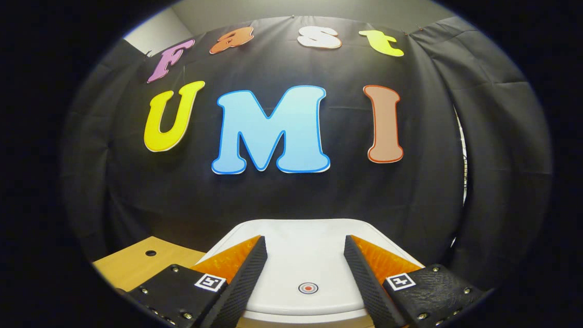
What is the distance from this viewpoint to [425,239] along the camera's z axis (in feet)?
1.43

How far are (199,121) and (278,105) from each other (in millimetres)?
273

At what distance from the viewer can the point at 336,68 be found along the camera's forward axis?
467mm

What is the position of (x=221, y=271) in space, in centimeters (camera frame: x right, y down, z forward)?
(-4.9, 7.8, 7.9)

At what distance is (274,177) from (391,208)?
0.42 m

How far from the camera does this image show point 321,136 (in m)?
0.45

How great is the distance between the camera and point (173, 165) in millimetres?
474

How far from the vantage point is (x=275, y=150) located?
450mm

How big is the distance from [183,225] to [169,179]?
199 mm

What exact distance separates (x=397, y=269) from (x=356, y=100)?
0.51 meters

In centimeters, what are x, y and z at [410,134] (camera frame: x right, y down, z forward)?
(42.1, -13.0, 47.0)

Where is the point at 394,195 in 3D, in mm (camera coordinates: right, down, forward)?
(353, 121, 477)

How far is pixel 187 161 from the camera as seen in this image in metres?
0.47

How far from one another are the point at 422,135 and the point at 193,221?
0.91 metres

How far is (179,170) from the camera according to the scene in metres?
0.47

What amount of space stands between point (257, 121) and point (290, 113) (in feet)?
0.32

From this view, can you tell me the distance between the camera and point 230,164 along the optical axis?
0.46 metres

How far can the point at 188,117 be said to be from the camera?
1.517 ft
